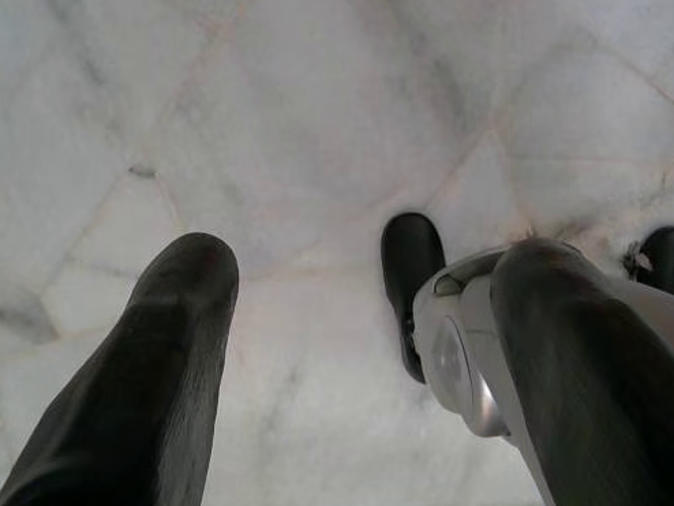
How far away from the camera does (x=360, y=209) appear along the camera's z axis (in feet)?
2.131

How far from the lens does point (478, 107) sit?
63.0 centimetres

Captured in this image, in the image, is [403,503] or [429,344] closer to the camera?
[429,344]

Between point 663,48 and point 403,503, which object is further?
point 403,503

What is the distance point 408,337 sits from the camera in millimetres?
648

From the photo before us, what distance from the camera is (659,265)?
2.063 feet

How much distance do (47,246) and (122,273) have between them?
99 millimetres

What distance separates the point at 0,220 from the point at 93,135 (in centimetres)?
15.8

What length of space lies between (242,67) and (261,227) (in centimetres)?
18.7

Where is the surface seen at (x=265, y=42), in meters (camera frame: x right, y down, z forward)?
(-0.083, -0.242, 0.629)

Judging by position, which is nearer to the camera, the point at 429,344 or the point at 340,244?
the point at 429,344

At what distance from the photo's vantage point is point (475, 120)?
63.2cm

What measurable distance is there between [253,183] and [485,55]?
303 mm

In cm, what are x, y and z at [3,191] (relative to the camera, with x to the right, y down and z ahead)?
(-40.8, -7.5, 66.3)

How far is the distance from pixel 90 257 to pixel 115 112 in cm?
17.7

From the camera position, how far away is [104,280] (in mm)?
672

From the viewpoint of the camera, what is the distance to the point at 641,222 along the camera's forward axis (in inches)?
25.05

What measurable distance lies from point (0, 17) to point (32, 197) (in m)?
0.214

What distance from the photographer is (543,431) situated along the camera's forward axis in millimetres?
86

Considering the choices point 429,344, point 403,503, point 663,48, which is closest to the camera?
point 429,344

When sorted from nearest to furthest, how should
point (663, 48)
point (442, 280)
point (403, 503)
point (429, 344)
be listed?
point (442, 280)
point (429, 344)
point (663, 48)
point (403, 503)

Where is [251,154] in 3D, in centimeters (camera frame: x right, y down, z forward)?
(-10.1, -11.6, 64.8)

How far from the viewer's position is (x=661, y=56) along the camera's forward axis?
61.6 cm
